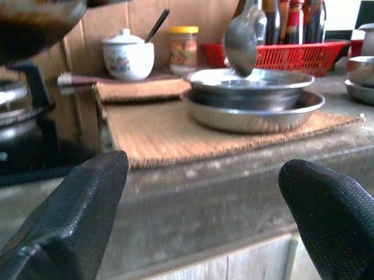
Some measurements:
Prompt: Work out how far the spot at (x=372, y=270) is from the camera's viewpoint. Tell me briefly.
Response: Approximately 5.7 centimetres.

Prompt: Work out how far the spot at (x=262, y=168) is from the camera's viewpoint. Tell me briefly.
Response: Approximately 22.1 centimetres.

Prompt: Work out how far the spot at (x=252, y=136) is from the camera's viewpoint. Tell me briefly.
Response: Approximately 26.3 centimetres.

